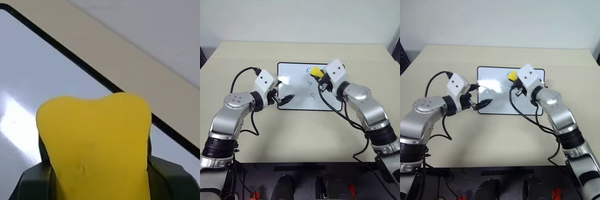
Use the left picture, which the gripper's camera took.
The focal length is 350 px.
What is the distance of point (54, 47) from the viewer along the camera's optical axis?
0.695ft

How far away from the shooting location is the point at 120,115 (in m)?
0.103

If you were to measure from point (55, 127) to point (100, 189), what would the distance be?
0.074 feet

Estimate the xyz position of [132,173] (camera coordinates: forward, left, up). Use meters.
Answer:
(0.093, -0.009, -0.020)

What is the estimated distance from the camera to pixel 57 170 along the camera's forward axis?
9.1cm

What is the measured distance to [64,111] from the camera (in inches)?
4.03

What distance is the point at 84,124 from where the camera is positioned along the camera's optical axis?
10.0cm

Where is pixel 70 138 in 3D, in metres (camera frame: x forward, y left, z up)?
(0.097, 0.008, -0.011)

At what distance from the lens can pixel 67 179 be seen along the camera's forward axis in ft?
0.296

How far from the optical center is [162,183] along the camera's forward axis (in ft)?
0.269

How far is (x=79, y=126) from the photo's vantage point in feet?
0.328

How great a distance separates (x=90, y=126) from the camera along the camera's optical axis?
0.100 meters

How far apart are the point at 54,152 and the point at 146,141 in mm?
26

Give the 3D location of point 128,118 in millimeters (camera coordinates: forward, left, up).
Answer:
(103, -8, -6)
